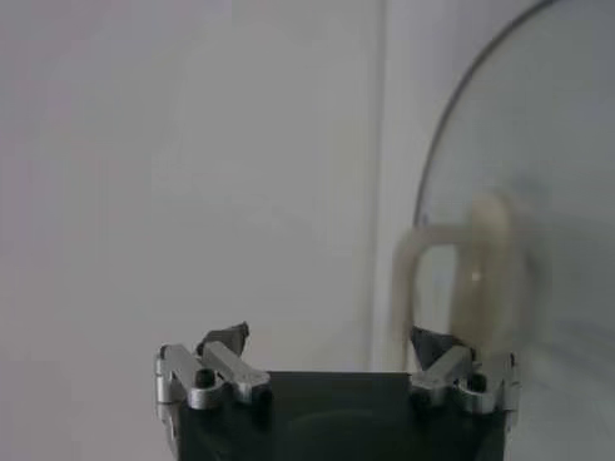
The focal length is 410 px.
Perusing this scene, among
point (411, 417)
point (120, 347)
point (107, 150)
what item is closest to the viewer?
point (411, 417)

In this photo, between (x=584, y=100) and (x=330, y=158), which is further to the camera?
(x=330, y=158)

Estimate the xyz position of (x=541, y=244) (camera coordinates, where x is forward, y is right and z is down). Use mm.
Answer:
(185, 107, 7)

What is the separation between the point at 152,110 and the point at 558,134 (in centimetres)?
36.3

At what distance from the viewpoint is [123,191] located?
16.71 inches

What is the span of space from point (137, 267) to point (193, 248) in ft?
0.21

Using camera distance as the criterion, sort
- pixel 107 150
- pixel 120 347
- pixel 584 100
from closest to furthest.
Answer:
1. pixel 584 100
2. pixel 107 150
3. pixel 120 347

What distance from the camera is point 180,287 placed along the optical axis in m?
0.45

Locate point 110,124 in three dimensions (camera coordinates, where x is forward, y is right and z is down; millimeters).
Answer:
(410, -195, -105)

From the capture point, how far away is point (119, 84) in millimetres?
403

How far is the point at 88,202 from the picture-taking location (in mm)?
422

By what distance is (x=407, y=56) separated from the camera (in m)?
0.35

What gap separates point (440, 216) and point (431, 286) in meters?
0.06

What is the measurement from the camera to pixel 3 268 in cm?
42.5

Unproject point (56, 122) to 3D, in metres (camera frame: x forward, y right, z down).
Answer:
(0.403, -0.244, -0.106)

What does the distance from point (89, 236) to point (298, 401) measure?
36.1 centimetres

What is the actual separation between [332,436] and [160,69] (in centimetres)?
38.5

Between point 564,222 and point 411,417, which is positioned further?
point 564,222

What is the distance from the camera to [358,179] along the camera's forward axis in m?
0.45

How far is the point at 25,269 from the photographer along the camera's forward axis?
42.8cm

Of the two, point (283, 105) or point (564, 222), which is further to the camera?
point (283, 105)

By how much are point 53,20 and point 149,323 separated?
0.31 m

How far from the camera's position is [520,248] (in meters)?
0.23
